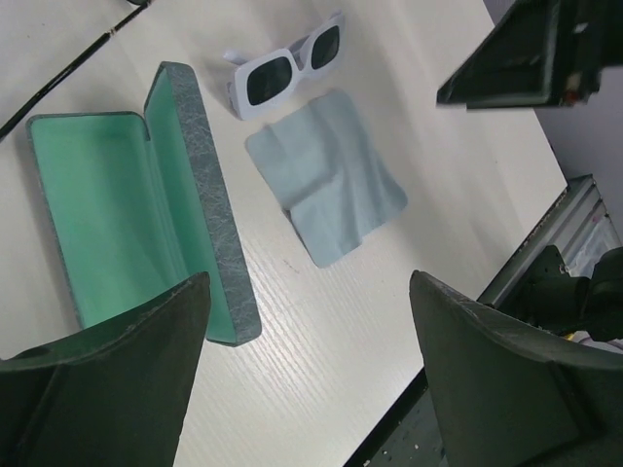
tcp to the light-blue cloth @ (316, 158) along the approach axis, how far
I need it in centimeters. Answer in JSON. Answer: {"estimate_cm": 19.3}
